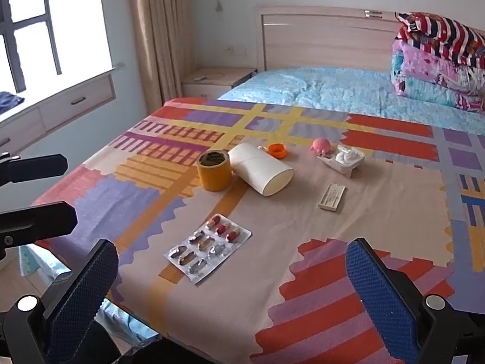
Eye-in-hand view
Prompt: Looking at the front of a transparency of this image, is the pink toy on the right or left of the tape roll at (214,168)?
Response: right

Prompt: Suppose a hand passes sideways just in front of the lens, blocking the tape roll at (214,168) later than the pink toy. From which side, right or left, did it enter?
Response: right

